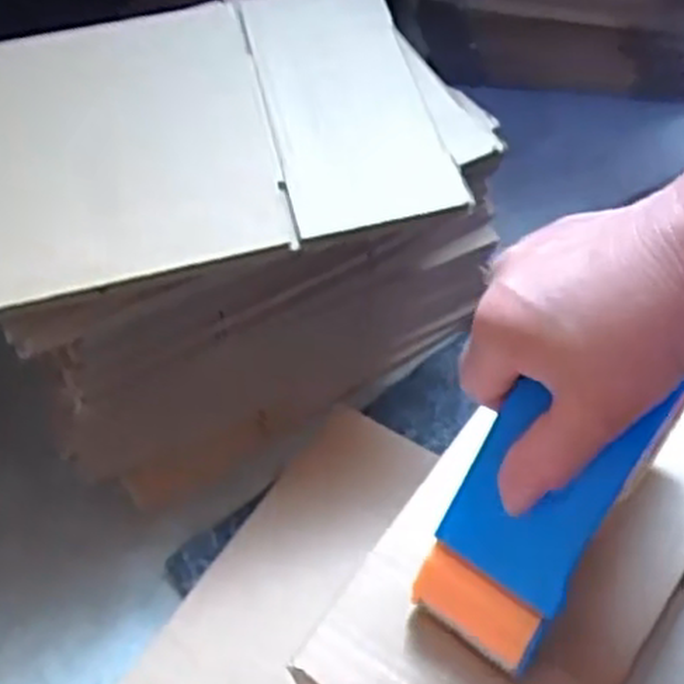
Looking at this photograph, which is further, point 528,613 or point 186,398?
point 186,398

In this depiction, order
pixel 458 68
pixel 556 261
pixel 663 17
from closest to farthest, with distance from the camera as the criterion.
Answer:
1. pixel 556 261
2. pixel 663 17
3. pixel 458 68

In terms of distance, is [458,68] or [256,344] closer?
[256,344]

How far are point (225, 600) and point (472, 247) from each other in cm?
35.5

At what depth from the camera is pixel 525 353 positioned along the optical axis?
33.2 cm

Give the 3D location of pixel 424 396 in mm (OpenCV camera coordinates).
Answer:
(70, 46, 766)

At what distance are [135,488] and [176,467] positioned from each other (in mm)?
35

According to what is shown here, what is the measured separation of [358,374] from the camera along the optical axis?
797mm

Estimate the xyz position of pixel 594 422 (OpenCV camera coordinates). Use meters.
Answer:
(0.093, 0.029, 0.328)

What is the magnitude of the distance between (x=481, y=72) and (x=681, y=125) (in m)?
0.230

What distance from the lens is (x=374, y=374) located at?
80.1 cm

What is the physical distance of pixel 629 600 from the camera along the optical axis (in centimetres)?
40.5

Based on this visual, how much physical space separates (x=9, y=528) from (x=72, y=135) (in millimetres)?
314

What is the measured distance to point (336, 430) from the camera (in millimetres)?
738

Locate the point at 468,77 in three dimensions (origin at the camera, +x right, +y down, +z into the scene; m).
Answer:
(0.144, -0.301, 1.027)

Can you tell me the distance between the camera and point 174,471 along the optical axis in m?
0.749

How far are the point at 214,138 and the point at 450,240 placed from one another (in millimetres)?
219

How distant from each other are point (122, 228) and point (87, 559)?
0.874 ft

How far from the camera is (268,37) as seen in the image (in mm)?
768

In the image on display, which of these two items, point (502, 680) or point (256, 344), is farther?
point (256, 344)

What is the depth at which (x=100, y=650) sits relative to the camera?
2.205 ft

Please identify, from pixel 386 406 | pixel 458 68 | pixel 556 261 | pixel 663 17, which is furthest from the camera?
pixel 458 68

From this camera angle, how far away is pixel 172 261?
0.622 meters
